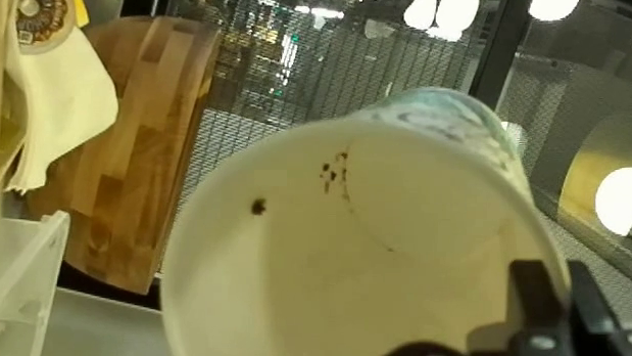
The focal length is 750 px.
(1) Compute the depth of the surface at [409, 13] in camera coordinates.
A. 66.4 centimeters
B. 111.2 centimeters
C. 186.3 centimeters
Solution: B. 111.2 centimeters
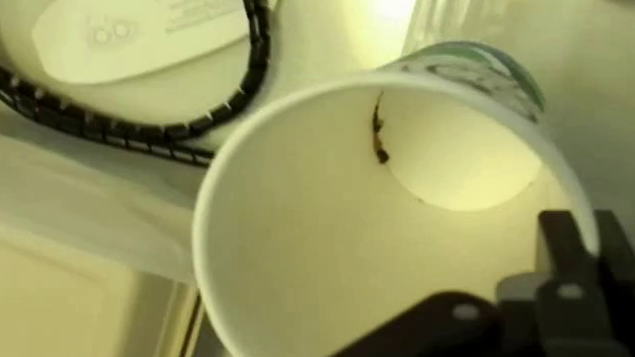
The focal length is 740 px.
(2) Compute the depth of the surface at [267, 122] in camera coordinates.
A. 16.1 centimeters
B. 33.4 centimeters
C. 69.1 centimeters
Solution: A. 16.1 centimeters
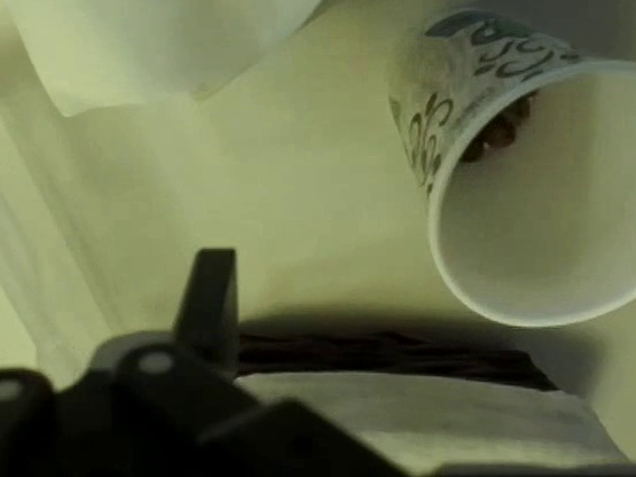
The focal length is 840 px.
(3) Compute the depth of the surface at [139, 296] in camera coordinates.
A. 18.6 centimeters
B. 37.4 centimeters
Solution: B. 37.4 centimeters
